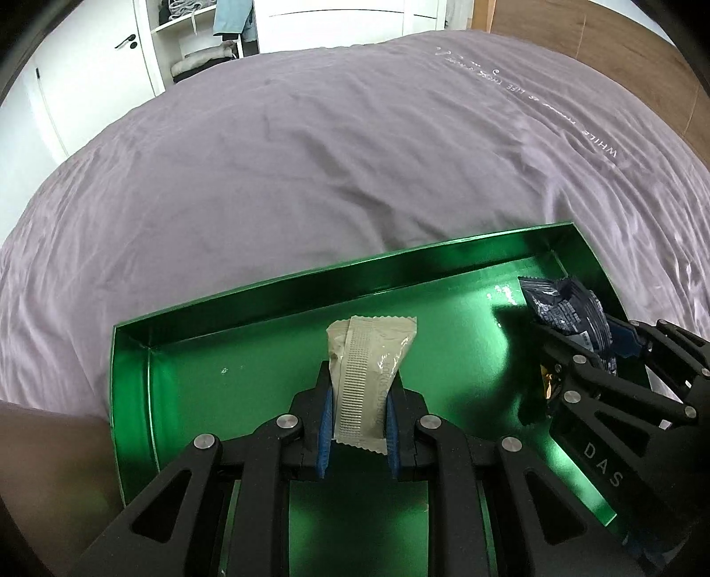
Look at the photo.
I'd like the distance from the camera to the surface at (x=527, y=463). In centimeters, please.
Roughly 5 centimeters.
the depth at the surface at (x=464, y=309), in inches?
Roughly 5 inches.
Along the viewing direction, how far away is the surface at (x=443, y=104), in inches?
Roughly 10 inches.
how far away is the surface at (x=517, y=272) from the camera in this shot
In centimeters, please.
Roughly 15 centimeters.
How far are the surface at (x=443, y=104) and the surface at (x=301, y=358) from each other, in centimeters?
Roughly 32 centimeters.
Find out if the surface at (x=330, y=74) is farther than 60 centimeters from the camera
No.
